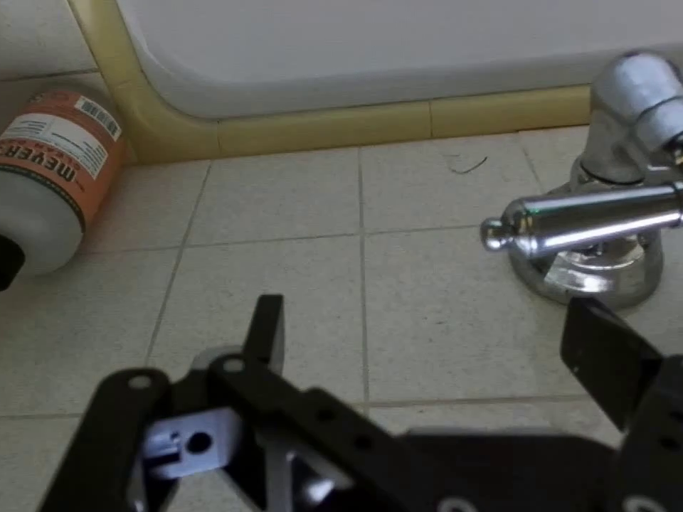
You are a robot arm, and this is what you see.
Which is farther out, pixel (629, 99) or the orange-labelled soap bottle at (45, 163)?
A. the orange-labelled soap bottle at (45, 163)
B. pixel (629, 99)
A. the orange-labelled soap bottle at (45, 163)
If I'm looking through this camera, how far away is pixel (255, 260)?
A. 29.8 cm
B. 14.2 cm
A. 29.8 cm
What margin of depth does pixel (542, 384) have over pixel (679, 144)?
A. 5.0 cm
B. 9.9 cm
A. 5.0 cm
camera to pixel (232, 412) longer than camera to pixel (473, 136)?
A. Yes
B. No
B. No
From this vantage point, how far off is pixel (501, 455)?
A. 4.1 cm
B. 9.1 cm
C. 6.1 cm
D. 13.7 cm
B. 9.1 cm
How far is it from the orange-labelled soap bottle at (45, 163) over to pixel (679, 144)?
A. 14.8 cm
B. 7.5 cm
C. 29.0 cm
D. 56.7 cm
C. 29.0 cm
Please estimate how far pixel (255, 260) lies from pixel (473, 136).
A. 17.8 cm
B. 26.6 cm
A. 17.8 cm
